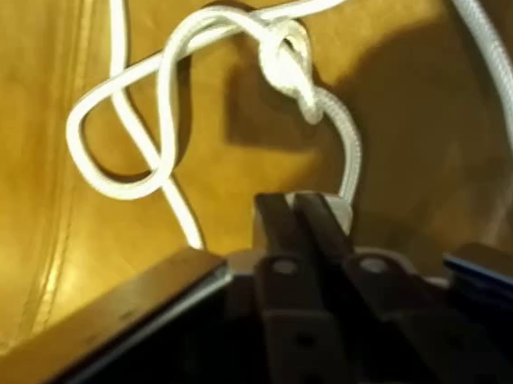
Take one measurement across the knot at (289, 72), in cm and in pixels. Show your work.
Real size ≈ 1.7 cm
Edges: (264, 77), (312, 69)
Size in the image = √((312 − 264)² + (77 − 69)²) = 49 px
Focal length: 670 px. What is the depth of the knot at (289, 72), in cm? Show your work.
Depth = focal length × real size / size in the image = 670 × 1.7 / 49 = 23.2 cm
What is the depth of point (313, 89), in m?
0.245
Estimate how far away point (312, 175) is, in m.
0.264
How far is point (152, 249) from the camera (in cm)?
29.7
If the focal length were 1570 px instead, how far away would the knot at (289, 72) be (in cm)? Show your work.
Depth = focal length × real size / size in the image = 1570 × 1.7 / 49 = 54.5 cm
